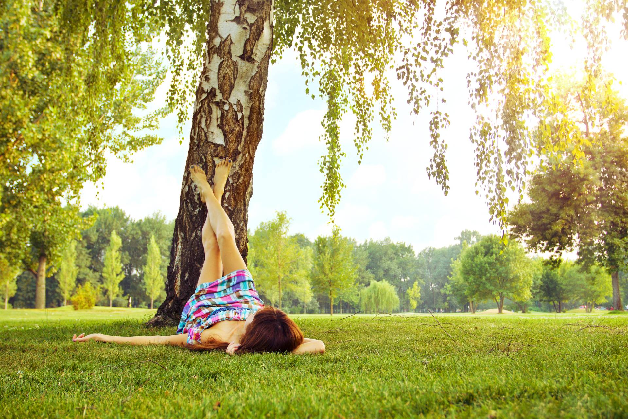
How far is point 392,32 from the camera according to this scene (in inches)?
325

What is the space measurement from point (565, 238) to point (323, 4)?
22.3 meters

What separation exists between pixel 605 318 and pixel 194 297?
34.9 ft

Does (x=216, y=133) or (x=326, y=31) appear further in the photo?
(x=326, y=31)

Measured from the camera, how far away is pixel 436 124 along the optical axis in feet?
21.8

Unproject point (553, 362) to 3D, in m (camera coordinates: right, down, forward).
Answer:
(1.51, 0.96, 2.53)

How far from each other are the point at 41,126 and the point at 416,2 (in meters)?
12.8

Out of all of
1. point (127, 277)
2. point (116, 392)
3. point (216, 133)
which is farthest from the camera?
point (127, 277)

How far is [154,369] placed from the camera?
2648 millimetres

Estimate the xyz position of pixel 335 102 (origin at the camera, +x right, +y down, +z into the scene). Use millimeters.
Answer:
(481, -2357, 8875)

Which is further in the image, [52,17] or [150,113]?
[150,113]

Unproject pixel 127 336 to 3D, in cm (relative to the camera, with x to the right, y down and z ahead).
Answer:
(-224, 152, 482)

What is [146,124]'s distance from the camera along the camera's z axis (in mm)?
20516

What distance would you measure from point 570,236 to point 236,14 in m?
25.1

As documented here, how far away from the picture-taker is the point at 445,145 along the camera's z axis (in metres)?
6.75

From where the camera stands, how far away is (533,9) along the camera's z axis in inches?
225

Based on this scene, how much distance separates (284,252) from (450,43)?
2455 centimetres

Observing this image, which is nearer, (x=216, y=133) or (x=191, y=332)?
(x=191, y=332)

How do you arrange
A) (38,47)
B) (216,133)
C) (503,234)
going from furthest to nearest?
(38,47) → (503,234) → (216,133)

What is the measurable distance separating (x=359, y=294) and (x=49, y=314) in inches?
1471

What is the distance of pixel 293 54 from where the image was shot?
858 cm

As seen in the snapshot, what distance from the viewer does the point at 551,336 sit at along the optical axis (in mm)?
4492

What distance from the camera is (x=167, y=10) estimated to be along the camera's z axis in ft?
26.9
